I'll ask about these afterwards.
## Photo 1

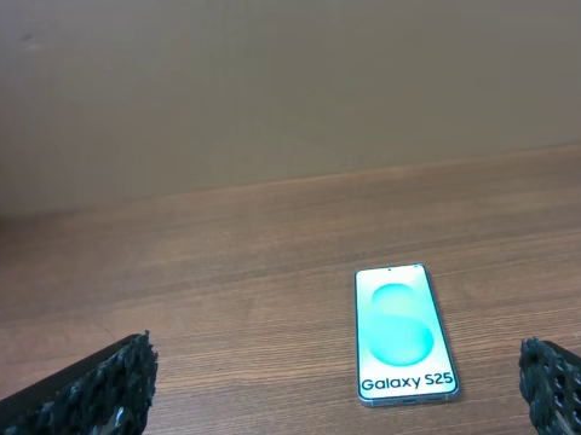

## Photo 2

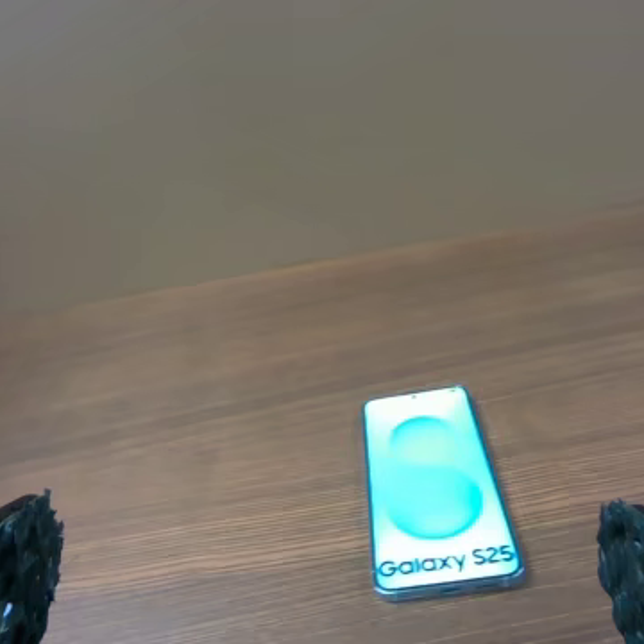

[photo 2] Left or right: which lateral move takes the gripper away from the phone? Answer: Left.
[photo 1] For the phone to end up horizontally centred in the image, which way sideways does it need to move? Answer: Left.
